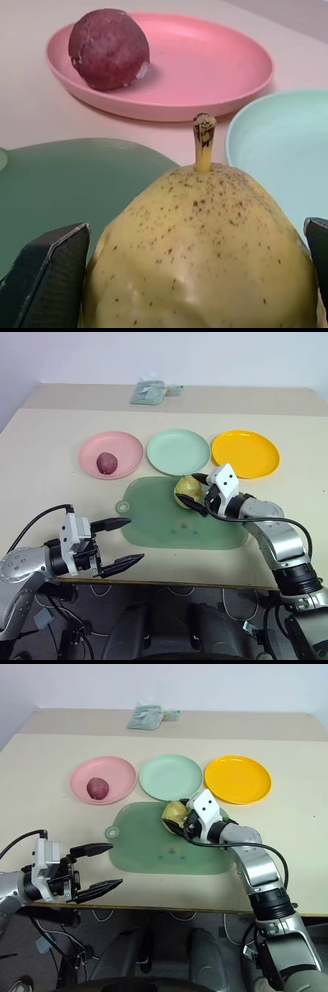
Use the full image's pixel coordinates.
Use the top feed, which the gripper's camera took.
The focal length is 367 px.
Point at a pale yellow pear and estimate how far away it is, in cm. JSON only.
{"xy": [205, 304], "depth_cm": 7.1}
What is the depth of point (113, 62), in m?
0.28
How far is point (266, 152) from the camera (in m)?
0.25
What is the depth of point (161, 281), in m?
0.07
